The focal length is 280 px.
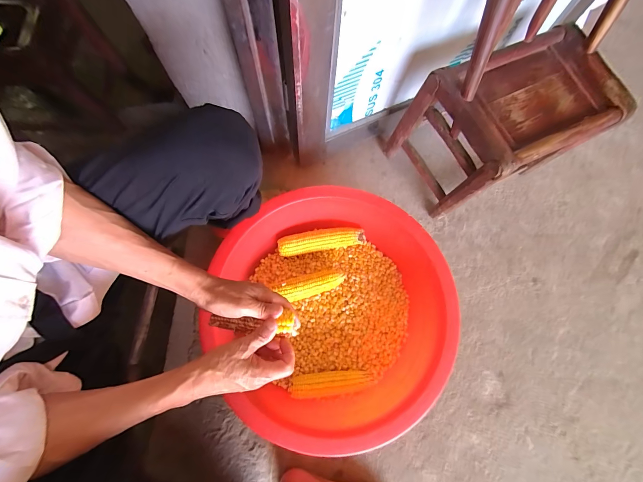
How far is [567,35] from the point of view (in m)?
0.601

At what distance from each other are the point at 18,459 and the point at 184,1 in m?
0.653

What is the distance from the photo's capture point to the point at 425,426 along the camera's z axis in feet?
2.113

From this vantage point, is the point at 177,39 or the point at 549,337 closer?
the point at 177,39

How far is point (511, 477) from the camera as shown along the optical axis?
0.615 m

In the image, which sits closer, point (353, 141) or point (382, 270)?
point (382, 270)

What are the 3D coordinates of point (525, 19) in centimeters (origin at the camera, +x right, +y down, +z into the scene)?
(48.8, -53.1, 66.9)

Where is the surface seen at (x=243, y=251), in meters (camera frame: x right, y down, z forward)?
(-0.168, 0.022, 0.603)

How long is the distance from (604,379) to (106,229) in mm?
1066

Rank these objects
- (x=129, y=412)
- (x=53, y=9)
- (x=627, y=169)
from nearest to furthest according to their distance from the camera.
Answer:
(x=129, y=412) → (x=53, y=9) → (x=627, y=169)

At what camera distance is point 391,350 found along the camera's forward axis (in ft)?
2.180

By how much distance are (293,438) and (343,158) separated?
688 millimetres

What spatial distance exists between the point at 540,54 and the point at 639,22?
905 mm

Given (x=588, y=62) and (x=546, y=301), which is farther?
(x=546, y=301)

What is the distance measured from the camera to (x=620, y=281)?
75.5 centimetres

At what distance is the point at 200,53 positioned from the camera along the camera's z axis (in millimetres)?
574

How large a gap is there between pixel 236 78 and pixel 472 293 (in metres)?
0.777

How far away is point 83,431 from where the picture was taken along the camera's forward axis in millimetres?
288

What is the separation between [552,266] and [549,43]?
21.18 inches

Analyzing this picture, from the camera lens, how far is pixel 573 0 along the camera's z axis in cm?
73.3

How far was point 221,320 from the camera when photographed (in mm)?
417

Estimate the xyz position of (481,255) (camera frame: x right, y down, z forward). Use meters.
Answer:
(0.436, 0.039, 0.763)

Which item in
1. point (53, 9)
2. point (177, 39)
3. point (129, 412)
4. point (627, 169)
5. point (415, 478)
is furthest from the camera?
point (627, 169)
